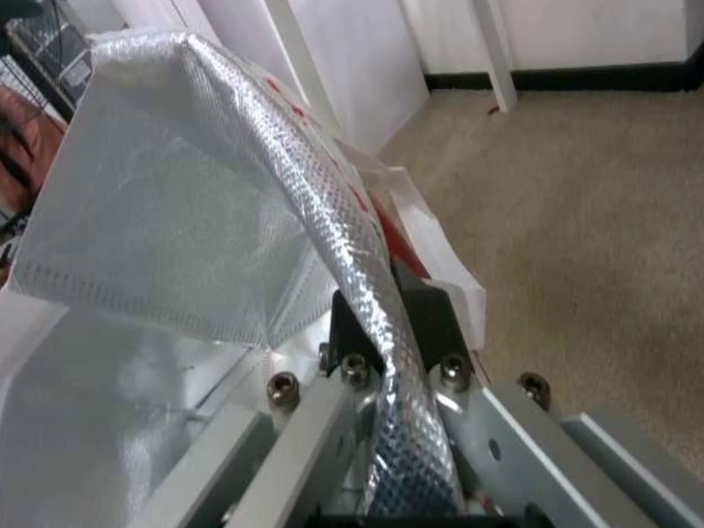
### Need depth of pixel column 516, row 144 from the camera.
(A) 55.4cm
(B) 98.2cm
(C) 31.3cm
(B)

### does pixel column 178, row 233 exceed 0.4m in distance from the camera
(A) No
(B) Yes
(A)

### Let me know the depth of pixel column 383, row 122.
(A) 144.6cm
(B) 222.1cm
(A)

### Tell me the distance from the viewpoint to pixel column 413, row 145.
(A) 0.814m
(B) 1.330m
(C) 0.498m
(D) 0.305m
(B)

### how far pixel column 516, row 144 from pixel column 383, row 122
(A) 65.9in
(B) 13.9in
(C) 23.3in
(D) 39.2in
(C)

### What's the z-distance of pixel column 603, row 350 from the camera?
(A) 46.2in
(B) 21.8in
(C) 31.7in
(B)

